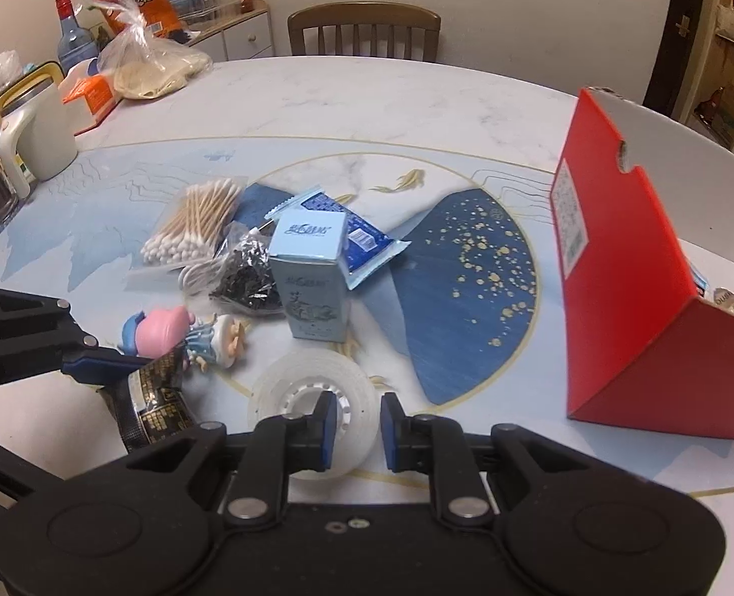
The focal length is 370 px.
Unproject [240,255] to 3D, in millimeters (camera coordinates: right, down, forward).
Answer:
(-78, -27, 220)

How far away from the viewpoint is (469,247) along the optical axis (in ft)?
0.773

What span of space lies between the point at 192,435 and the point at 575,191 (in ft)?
0.803

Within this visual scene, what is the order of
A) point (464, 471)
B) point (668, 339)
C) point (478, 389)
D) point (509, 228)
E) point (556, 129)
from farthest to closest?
point (556, 129) → point (509, 228) → point (478, 389) → point (668, 339) → point (464, 471)

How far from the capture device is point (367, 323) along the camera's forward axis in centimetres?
20.3

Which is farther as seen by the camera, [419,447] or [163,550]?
[419,447]

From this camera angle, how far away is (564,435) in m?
0.162

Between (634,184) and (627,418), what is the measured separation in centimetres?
11.6

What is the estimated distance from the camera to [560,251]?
22.9 cm

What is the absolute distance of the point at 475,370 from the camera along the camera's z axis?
0.186 m

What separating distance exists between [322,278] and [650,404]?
16.7 cm

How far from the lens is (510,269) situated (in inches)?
8.86

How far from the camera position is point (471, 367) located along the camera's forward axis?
18.7 cm

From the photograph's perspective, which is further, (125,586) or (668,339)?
(668,339)

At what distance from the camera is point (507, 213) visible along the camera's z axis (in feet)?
0.841

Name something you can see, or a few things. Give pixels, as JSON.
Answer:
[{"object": "marble table", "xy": [368, 100]}, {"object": "clear tape roll", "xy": [313, 397]}]

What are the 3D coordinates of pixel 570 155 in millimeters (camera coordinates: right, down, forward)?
(141, -102, 220)

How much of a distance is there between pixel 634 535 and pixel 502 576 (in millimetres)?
25
